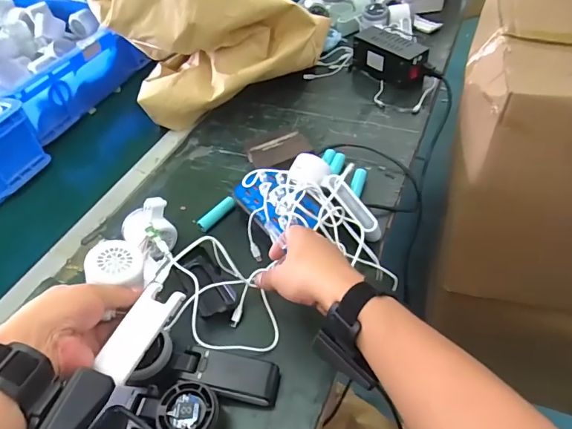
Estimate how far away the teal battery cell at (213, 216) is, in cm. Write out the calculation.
Endpoints: (199, 228), (234, 199)
Actual size ≈ 6.7 cm
Apparent size = √((234 - 199)² + (228 - 199)²) = 45 px
Focal length ≈ 420 px
Depth = focal length · actual size / apparent size = 420 · 6.7 / 45 = 62.5 cm
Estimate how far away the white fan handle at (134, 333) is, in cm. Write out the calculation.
Endpoints: (181, 292), (115, 384)
Actual size ≈ 11.1 cm
Apparent size = √((181 - 115)² + (384 - 292)²) = 113 px
Depth = focal length · actual size / apparent size = 420 · 11.1 / 113 = 41.3 cm
